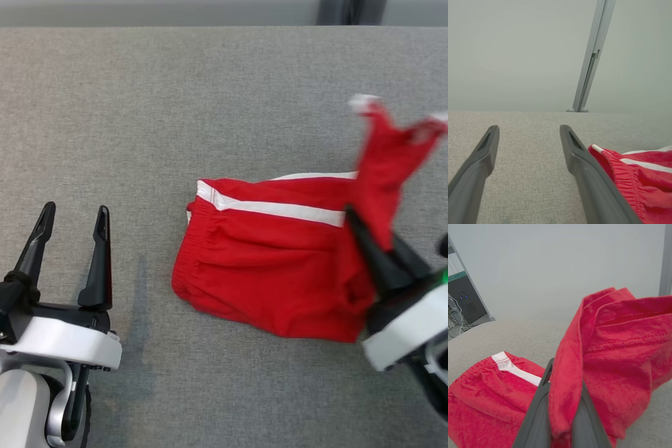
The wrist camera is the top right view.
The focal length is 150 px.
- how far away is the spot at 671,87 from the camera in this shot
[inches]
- Depth: 33.6 in.
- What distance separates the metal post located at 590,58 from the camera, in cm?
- 67.8 cm.
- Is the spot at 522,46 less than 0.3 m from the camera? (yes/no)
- no
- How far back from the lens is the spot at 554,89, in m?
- Around 0.687 m.
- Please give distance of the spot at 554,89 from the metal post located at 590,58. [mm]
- Straight line: 194 mm.
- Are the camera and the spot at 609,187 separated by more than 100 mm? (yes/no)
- no
